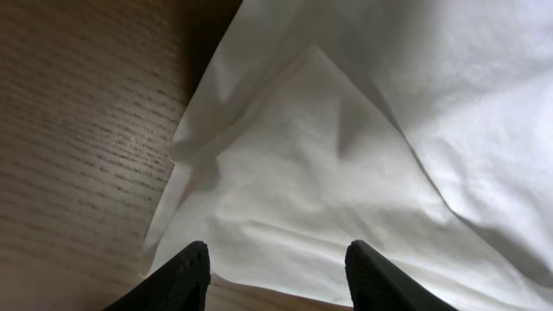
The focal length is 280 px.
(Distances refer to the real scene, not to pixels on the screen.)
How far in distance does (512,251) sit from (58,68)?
280 millimetres

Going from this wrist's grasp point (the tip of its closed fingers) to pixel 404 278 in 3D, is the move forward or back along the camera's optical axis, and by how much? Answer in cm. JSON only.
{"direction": "back", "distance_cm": 2.8}

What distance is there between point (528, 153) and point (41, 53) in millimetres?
242

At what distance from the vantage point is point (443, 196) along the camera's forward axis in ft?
0.532

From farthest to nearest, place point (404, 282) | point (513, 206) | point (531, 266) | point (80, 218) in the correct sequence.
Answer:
point (531, 266) > point (513, 206) > point (80, 218) > point (404, 282)

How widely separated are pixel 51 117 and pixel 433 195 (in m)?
0.188

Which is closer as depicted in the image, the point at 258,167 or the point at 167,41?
the point at 167,41

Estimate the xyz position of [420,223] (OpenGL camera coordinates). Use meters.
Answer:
(0.085, -0.040, -0.167)

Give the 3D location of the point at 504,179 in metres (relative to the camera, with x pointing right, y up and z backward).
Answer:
(0.136, -0.014, -0.167)

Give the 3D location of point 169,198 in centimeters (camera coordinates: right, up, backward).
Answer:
(-5.0, -1.9, -12.9)

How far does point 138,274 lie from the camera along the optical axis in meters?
0.141

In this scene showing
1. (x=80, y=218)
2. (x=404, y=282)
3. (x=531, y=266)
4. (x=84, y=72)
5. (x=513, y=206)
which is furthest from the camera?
(x=531, y=266)

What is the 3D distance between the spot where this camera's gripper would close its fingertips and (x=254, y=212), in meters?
0.047

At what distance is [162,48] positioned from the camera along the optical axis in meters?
0.106

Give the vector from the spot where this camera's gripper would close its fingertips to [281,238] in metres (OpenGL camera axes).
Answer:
(0.002, -0.011, -0.055)

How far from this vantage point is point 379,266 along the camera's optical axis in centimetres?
7.3

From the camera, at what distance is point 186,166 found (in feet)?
0.410

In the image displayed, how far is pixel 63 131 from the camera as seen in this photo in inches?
4.30

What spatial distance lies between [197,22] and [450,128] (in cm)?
13.2

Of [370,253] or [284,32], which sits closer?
[370,253]

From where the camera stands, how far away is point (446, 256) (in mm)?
182

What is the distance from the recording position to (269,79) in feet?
0.387

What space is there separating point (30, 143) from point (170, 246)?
0.073m

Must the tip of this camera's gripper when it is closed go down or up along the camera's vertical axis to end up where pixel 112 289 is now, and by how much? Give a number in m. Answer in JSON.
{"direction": "down", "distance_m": 0.035}

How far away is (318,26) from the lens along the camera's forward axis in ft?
0.373

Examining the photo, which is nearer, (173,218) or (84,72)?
(84,72)
